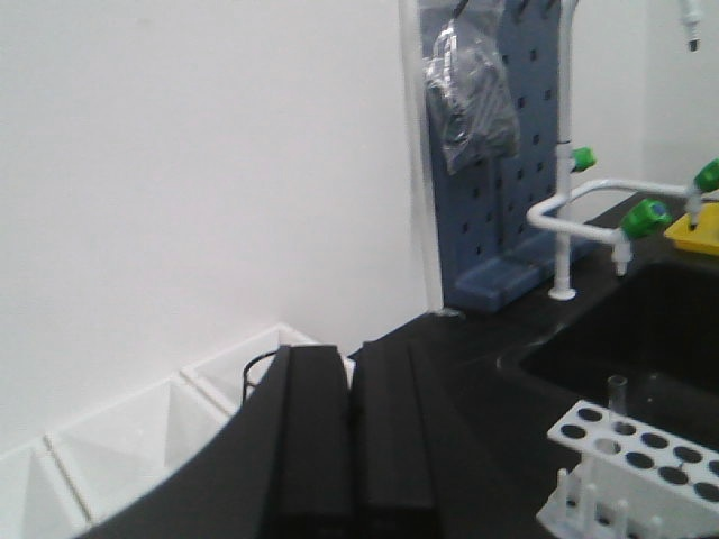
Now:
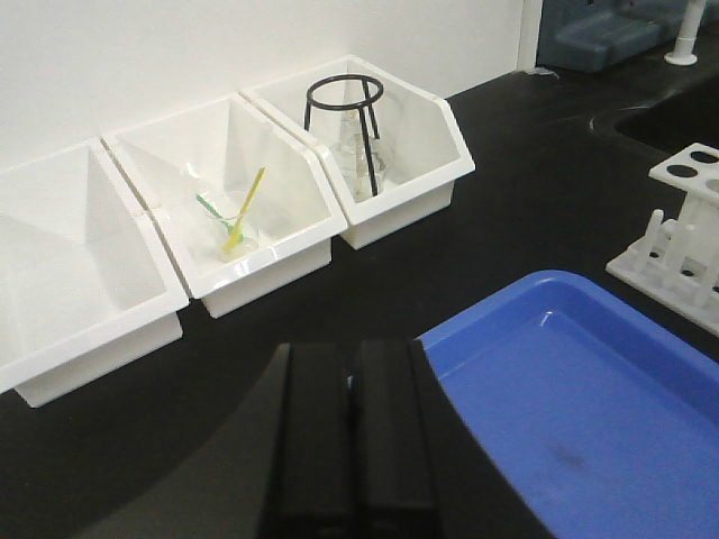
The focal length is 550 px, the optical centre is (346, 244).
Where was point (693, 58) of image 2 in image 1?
[572, 292]
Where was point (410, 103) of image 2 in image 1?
hidden
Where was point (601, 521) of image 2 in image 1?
out of view
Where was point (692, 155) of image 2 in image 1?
[580, 413]
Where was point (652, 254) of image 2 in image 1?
[569, 503]
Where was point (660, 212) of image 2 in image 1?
[564, 471]
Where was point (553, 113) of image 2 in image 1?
[464, 355]
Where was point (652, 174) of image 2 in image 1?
[549, 436]
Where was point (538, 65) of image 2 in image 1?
[446, 306]
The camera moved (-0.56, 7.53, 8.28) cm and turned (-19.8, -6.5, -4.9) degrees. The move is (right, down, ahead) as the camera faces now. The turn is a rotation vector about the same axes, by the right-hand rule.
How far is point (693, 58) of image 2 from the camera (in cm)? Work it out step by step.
In image 1: (572, 292)
Lens distortion: small
Without the rotation = (572, 292) rotated by (19.8, 6.5, 4.9) degrees = (659, 120)
Parallax in y = 120 − 58 = 62 px
Pixels from centre = 120 − 244 = -124 px
Depth = (focal length × move down − pixels from centre × move ahead) / parallax = (550 × 7.53 − (-124) × 8.28) / 62 = (4141.5 − (-1026.72)) / 62 = 5168.22 / 62 = 83.4 cm
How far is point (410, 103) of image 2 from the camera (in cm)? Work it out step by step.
In image 1: hidden, so can't triangulate
Depth ≈ 61.1 cm
